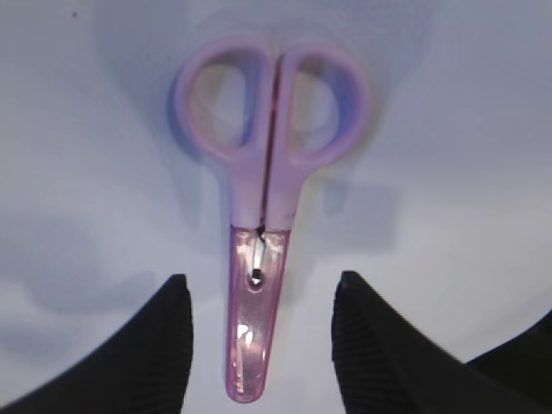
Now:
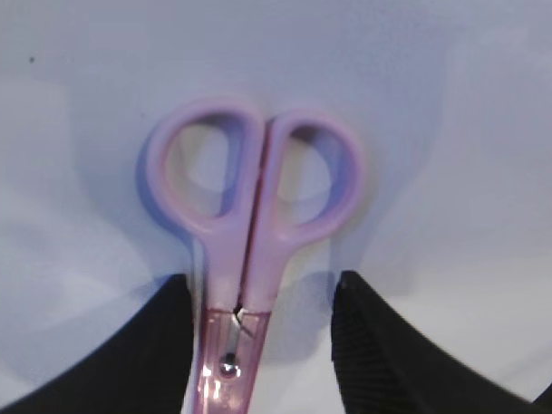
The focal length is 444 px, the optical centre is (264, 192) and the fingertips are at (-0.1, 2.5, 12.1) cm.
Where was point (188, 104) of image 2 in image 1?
[209, 43]
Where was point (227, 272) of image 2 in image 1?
[249, 195]
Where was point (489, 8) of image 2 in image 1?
out of view
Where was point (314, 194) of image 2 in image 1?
[323, 123]
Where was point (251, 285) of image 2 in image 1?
[271, 207]
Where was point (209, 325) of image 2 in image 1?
[237, 243]
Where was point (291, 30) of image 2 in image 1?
out of view
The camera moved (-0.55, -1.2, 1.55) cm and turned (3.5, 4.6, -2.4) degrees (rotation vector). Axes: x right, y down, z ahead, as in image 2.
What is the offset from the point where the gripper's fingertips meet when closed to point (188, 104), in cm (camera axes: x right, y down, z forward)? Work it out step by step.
Same point in image 1: (209, 43)
Lens distortion: small
With the camera's turn undone = (209, 43) rotated by (-3.5, -4.6, 2.4) degrees = (179, 68)
Disparity in y = 68 - 104 = -36 px
Pixels from centre = 68 - 192 = -124 px
Depth = (focal length * move down - pixels from centre * move ahead) / disparity = (444 * (-1.2) - (-124) * 1.55) / (-36) = (-532.8 - (-192.2)) / (-36) = -340.6 / (-36) = 9.5 cm
Right of the camera = (x - centre x) * depth / focal length = (188 - 264) * 9.5 / 444 = -1.6 cm
Down from the camera = (y - centre y) * depth / focal length = (104 - 192) * 9.5 / 444 = -1.9 cm
From the fingertips = (right, down, depth) - fingertips = (-1.6, -1.9, 9.5) - (-0.1, 2.5, 12.1) = (-1.5, -4.4, -2.6) cm
Between the fingers? no
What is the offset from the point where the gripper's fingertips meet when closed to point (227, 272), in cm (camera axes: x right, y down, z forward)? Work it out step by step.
Same point in image 1: (249, 195)
Lens distortion: small
With the camera's turn undone = (249, 195) rotated by (-3.5, -4.6, 2.4) degrees = (212, 221)
Disparity in y = 221 - 272 = -51 px
Pixels from centre = 221 - 192 = 29 px
Depth = (focal length * move down - pixels from centre * move ahead) / disparity = (444 * (-1.2) - 29 * 1.55) / (-51) = (-532.8 - 44.95) / (-51) = -577.75 / (-51) = 11.3 cm
Right of the camera = (x - centre x) * depth / focal length = (227 - 264) * 11.3 / 444 = -0.9 cm
Down from the camera = (y - centre y) * depth / focal length = (272 - 192) * 11.3 / 444 = 2.0 cm
From the fingertips = (right, down, depth) - fingertips = (-0.9, 2.0, 11.3) - (-0.1, 2.5, 12.1) = (-0.8, -0.5, -0.8) cm
Between the fingers? yes
